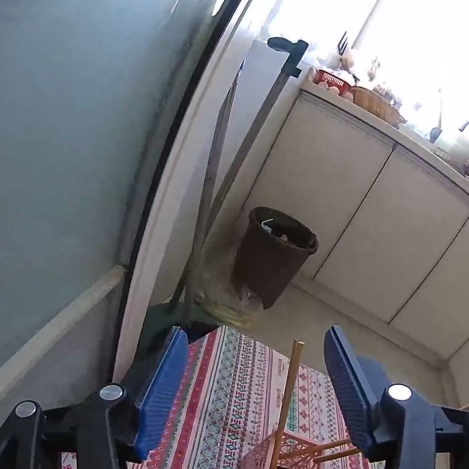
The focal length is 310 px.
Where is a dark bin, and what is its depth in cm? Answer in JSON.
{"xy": [268, 260], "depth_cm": 99.1}
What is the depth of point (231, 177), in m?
0.578
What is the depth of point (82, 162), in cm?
17.7
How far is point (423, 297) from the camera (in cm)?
116.8
